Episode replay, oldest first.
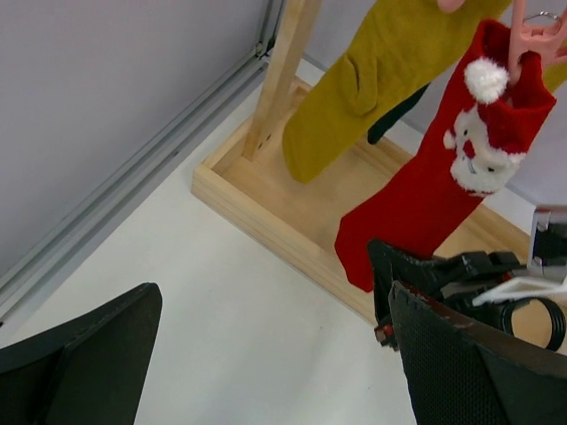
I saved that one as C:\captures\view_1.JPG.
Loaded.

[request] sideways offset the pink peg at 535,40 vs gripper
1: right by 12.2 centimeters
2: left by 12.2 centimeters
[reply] 1
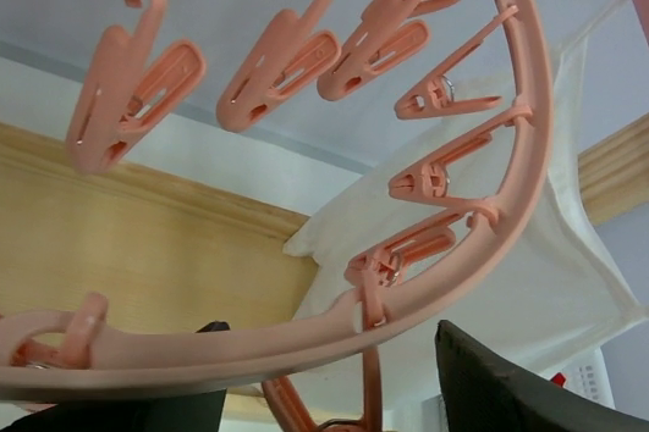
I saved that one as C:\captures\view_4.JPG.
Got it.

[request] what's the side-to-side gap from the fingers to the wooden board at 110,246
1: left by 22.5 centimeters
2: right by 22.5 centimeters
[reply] 1
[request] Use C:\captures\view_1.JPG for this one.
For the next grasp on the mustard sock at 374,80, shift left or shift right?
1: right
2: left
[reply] 1
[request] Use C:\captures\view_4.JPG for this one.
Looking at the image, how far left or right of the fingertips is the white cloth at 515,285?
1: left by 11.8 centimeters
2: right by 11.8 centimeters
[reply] 2
